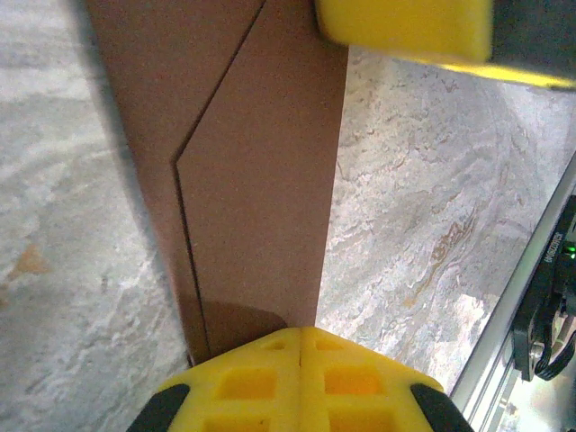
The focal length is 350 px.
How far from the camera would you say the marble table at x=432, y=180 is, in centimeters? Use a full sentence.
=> The z-distance from the camera to the marble table at x=432, y=180 is 14.3 centimeters.
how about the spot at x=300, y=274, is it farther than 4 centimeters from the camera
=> Yes.
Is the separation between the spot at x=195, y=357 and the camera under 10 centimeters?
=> Yes.
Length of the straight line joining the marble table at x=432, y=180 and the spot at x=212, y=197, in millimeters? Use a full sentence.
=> The 3D distance between the marble table at x=432, y=180 and the spot at x=212, y=197 comes to 103 millimeters.
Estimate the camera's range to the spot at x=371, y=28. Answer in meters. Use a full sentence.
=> The range from the camera to the spot at x=371, y=28 is 0.077 meters.
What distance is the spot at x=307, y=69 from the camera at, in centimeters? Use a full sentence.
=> The estimated depth of the spot at x=307, y=69 from the camera is 8.5 centimeters.
